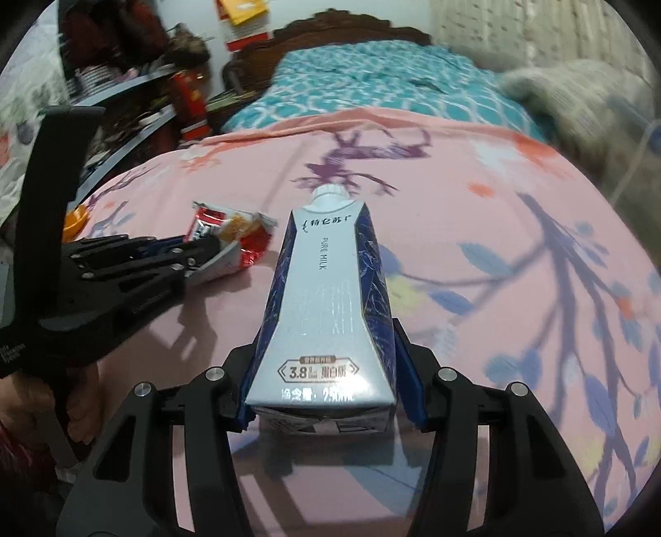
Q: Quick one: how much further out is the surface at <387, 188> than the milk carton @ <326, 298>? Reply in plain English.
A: The range offset of the surface at <387, 188> beyond the milk carton @ <326, 298> is 153 millimetres.
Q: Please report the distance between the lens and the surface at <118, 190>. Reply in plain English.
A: The camera depth at the surface at <118, 190> is 419 millimetres.
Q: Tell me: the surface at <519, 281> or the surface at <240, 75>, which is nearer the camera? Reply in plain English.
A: Between the surface at <519, 281> and the surface at <240, 75>, the one closer to the camera is the surface at <519, 281>.
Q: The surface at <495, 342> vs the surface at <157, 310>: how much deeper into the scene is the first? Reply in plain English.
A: Along the optical axis, the surface at <495, 342> is offset behind the surface at <157, 310> by 25 millimetres.
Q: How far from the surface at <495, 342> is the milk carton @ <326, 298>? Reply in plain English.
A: The milk carton @ <326, 298> and the surface at <495, 342> are 108 millimetres apart.
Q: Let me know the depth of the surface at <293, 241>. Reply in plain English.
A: The distance from the camera to the surface at <293, 241> is 119 millimetres.
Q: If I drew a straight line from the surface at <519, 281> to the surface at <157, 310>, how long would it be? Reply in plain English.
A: The distance of the surface at <519, 281> from the surface at <157, 310> is about 222 millimetres.
